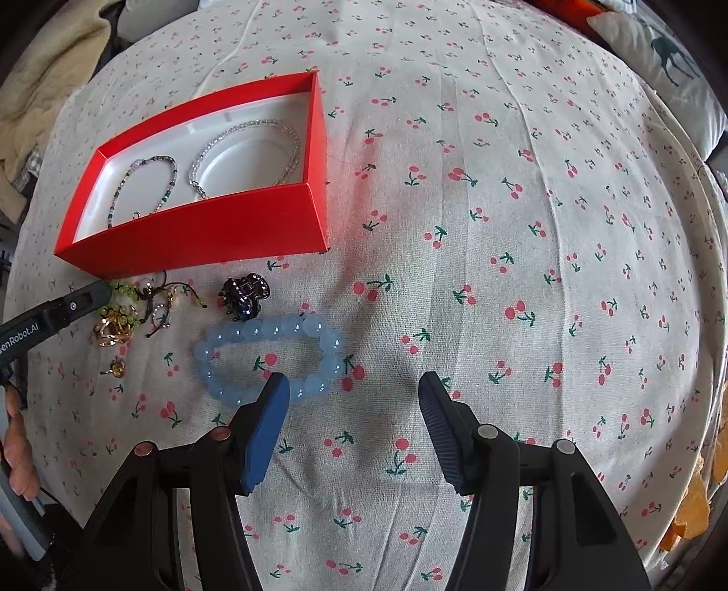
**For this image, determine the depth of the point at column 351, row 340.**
133 millimetres.

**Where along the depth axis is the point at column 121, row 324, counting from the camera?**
139 millimetres.

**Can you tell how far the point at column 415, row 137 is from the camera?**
162 millimetres.

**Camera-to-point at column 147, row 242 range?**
115 millimetres.

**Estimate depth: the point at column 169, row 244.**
120 millimetres.

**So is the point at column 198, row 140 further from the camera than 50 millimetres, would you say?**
Yes.

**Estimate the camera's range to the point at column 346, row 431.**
120 millimetres.

